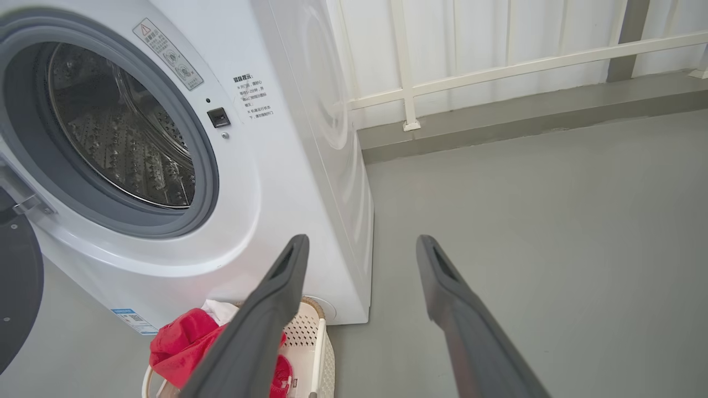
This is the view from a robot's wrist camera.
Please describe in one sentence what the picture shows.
Two dark gripper fingers extend over a grey floor near an open white washing machine, with a basket holding red and white fabric in front of it and a pale railing along the wall.
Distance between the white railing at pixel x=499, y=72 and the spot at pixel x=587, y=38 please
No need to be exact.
34cm
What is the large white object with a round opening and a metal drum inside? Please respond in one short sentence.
It is a front-loading washing machine.
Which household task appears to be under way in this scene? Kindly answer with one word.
Laundry
